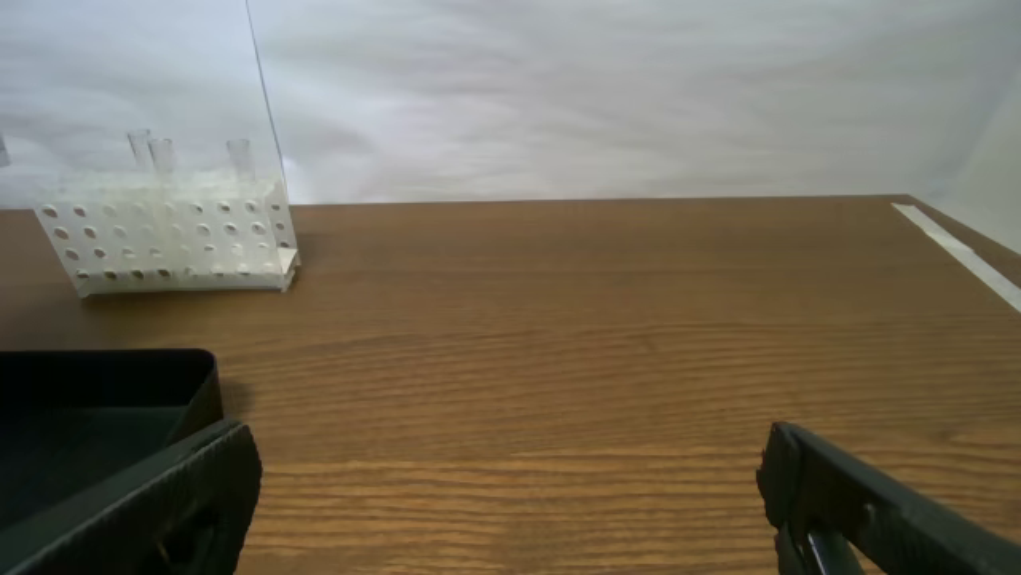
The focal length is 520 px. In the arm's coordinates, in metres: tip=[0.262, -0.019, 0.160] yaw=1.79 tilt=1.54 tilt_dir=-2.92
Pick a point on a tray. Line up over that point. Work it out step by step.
Tray: at (96, 406)
Where the gripper would land: below the picture
Gap right in the picture ≈ -0.270 m
Gap up in the picture ≈ 0.178 m
Picture right, in the arm's axes = (cos(yaw), sin(yaw)) = (cos(1.79), sin(1.79)) = (-0.217, 0.976)
Picture up, in the arm's axes = (-sin(yaw), cos(yaw)) = (-0.976, -0.217)
Move = gap right × picture right + gap up × picture up = -0.270 × (-0.217, 0.976) + 0.178 × (-0.976, -0.217) = (-0.115, -0.302) m
Goal = tip + move = (0.262, -0.019) + (-0.115, -0.302) = (0.147, -0.321) m
Distance to move = √((-0.115)² + (-0.302)²) = 0.323 m
Already lined up (within 0.02 m)? 0.323 ≥ 0.02, so no
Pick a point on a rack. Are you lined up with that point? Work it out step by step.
Rack: at (168, 237)
Where the gripper would land: below the picture
Gap right in the picture ≈ -0.291 m
Gap up in the picture ≈ 0.324 m
Picture right, in the arm's axes = (cos(yaw), sin(yaw)) = (cos(1.79), sin(1.79)) = (-0.217, 0.976)
Picture up, in the arm's axes = (-sin(yaw), cos(yaw)) = (-0.976, -0.217)
Move = gap right × picture right + gap up × picture up = -0.291 × (-0.217, 0.976) + 0.324 × (-0.976, -0.217) = (-0.253, -0.354) m
Goal = tip + move = (0.262, -0.019) + (-0.253, -0.354) = (0.009, -0.373) m
Distance to move = √((-0.253)² + (-0.354)²) = 0.435 m
Lined up (within 0.02 m)? 0.435 ≥ 0.02, so no
